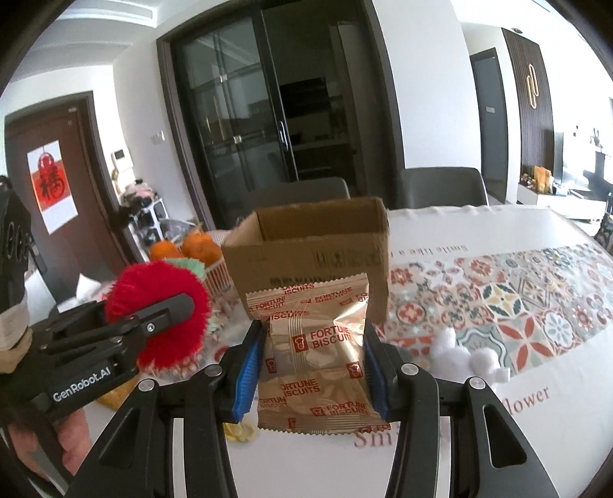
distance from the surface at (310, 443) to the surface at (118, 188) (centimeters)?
The Euclidean distance from the surface at (310, 443) to the surface at (118, 188) measures 217.1cm.

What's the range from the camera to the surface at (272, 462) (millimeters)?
The range from the camera to the surface at (272, 462) is 195mm.

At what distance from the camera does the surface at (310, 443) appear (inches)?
Looking through the camera, the surface at (310, 443) is about 8.4in away.

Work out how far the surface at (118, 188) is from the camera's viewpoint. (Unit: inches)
Relative to the camera, the surface at (118, 188) sits at a depth of 55.9in.

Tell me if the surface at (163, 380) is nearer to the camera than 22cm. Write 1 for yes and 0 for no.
0

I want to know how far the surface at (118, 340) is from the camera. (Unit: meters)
From the lens, the surface at (118, 340) is about 0.072m away.

